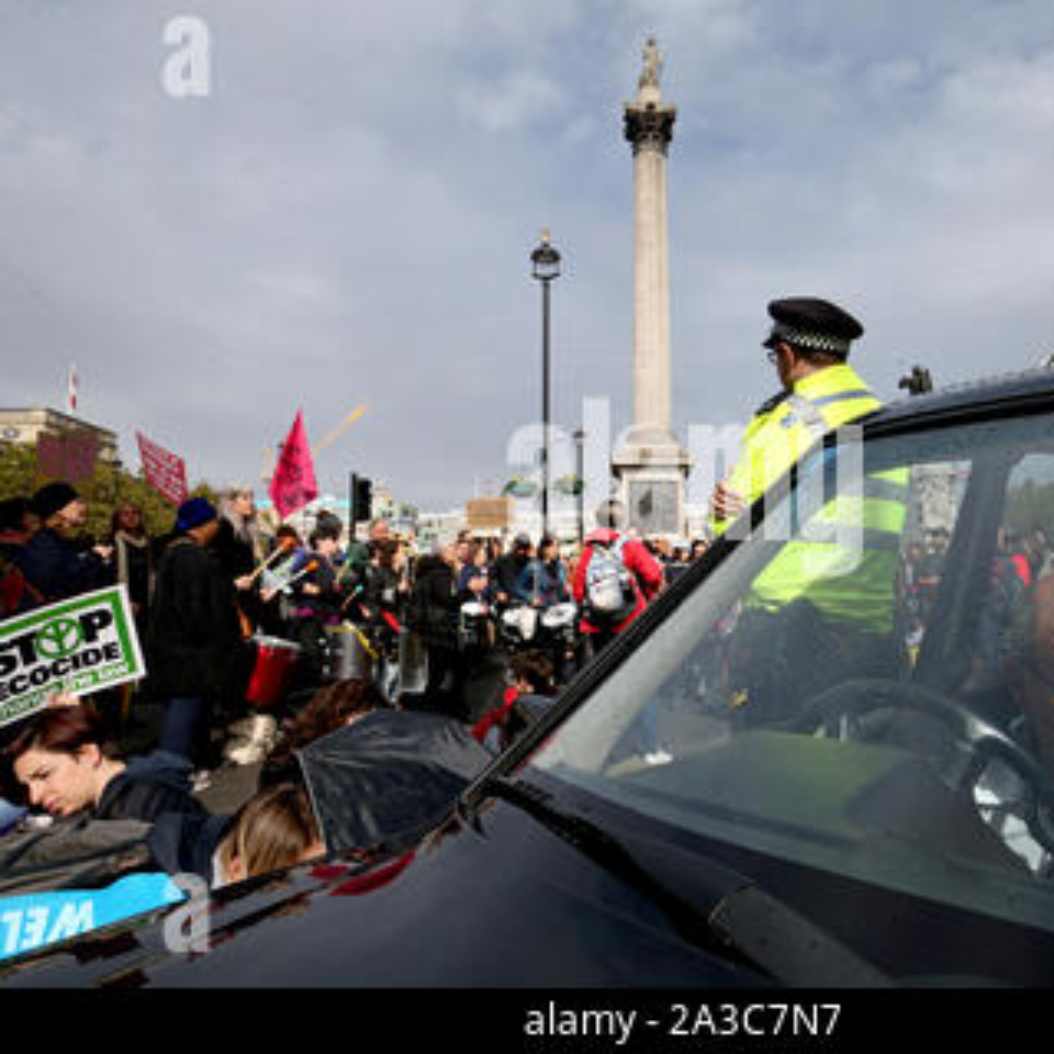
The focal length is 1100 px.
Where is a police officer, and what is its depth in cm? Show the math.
Pixel: (818, 564)
Edge pixels: (815, 301), (815, 693)
Apparent span = 693 - 301 = 392 px
True span ≈ 112.0 cm
Distance from the camera = focal length · true span / apparent span = 1100 · 112.0 / 392 = 314.3 cm
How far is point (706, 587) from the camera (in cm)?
318.8
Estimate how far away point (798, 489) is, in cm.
319.1
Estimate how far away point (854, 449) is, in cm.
308.4
